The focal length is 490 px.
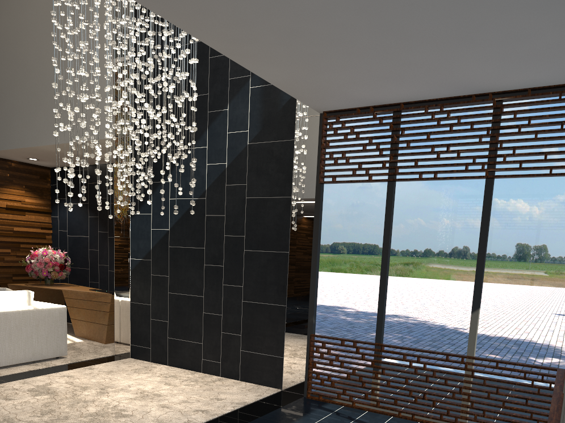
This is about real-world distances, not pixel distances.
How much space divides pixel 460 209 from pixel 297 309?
1.84 metres

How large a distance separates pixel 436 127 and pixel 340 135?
0.88 metres

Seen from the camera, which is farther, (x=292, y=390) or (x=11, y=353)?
(x=11, y=353)

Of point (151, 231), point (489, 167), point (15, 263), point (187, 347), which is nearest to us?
point (489, 167)

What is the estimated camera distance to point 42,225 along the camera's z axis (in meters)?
9.07

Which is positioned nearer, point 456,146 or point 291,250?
point 456,146

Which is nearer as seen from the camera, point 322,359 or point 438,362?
point 438,362

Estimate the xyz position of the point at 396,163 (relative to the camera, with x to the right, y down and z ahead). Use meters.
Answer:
(1.01, -0.41, 4.59)

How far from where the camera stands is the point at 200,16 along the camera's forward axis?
10.5 feet

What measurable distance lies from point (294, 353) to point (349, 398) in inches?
30.7

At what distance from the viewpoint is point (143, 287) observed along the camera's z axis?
6148 mm

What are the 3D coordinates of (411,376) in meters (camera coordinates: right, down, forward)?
(1.20, 1.50, 4.30)

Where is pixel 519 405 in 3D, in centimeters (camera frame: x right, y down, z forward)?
(194, 154, 373)

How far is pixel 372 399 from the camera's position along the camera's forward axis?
14.3 ft

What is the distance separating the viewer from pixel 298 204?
5.11 metres

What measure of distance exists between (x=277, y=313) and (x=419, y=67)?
2642mm

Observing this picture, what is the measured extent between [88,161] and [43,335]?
3.50 metres

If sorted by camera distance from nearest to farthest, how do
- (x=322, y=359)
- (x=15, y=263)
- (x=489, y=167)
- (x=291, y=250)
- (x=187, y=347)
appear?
(x=489, y=167) → (x=322, y=359) → (x=291, y=250) → (x=187, y=347) → (x=15, y=263)

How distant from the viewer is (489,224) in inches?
163

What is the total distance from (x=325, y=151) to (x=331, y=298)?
1419 millimetres

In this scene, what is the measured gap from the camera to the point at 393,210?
4.58 metres

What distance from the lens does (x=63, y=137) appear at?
23.3 ft

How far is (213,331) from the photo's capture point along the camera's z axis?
5.52 metres
